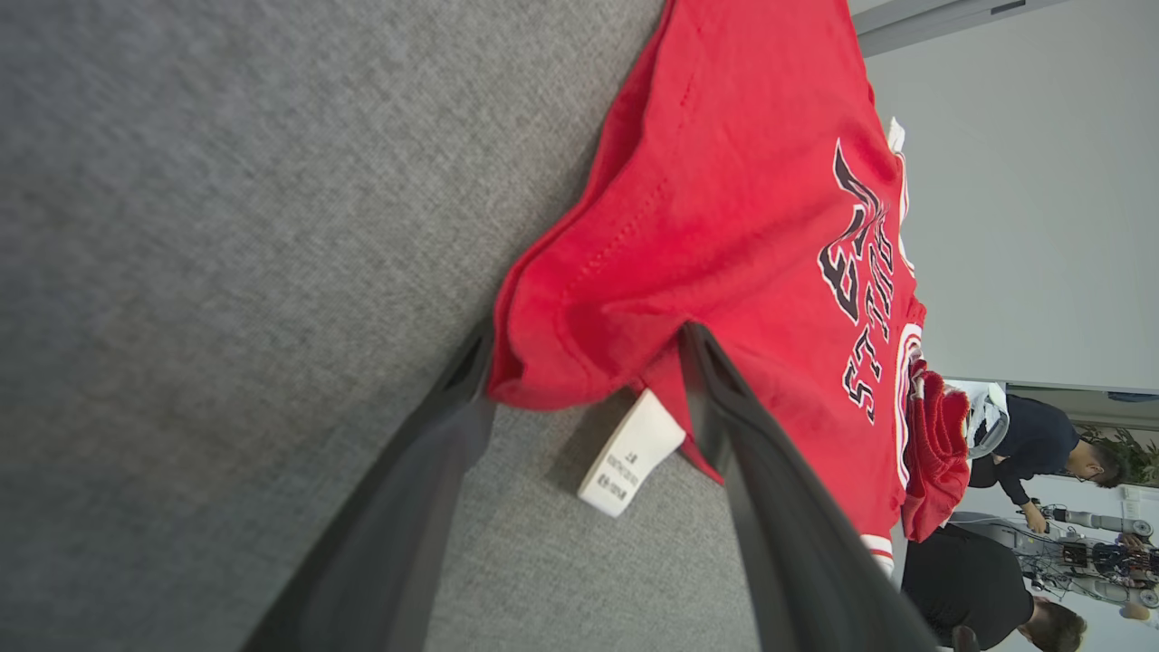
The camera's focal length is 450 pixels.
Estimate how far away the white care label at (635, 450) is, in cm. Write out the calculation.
Real span: about 3.5 cm
Edge pixels: (591, 506), (667, 411)
Span in the image = sqrt((667 - 591)^2 + (506 - 411)^2) = 122 px
Distance = focal length * real span / span in the image = 450 * 3.5 / 122 = 12.9 cm
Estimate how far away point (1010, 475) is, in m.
2.100
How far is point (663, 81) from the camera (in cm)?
11.7
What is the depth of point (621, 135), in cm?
11.2
